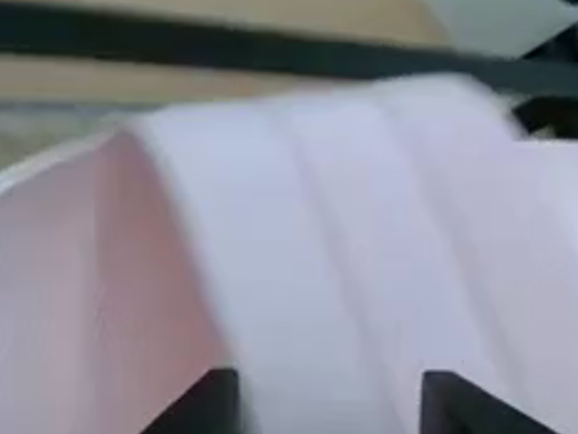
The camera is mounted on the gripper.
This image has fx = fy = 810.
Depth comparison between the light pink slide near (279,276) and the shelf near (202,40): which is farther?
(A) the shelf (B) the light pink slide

(A)

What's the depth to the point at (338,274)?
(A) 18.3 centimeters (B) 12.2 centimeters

(B)

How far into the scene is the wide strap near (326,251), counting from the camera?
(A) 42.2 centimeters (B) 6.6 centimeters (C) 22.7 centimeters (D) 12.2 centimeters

(D)

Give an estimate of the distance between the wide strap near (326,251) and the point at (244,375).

2.4 centimeters

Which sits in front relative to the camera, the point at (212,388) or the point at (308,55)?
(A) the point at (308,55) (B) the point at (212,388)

(B)

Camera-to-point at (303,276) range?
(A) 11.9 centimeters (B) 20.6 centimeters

(A)

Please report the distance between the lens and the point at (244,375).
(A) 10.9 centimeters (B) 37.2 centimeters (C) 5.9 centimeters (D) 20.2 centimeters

(A)

